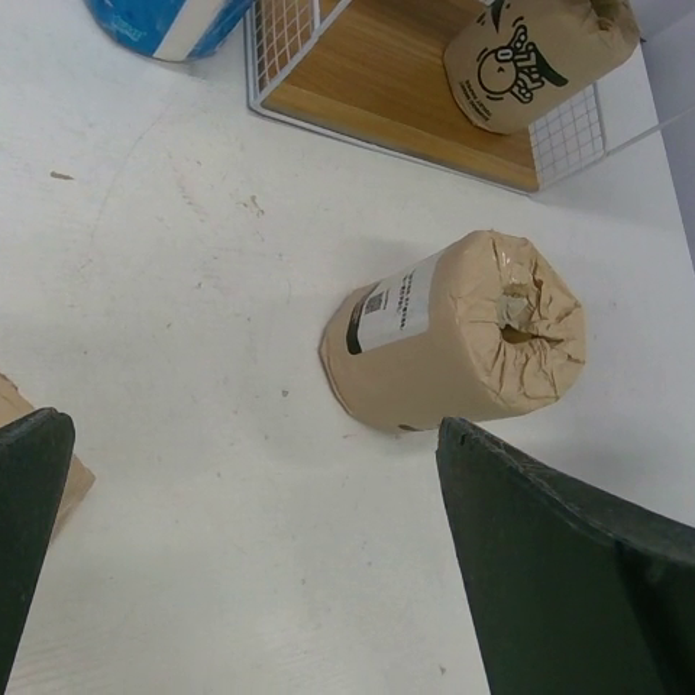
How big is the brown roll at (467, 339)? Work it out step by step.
Actual size: about 15.4 cm
Edge pixels: (340, 402), (568, 290)
Size in the image = sqrt((568 - 340)^2 + (402 - 290)^2) = 254 px
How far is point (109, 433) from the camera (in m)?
0.338
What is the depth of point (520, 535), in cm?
9.9
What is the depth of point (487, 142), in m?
0.550
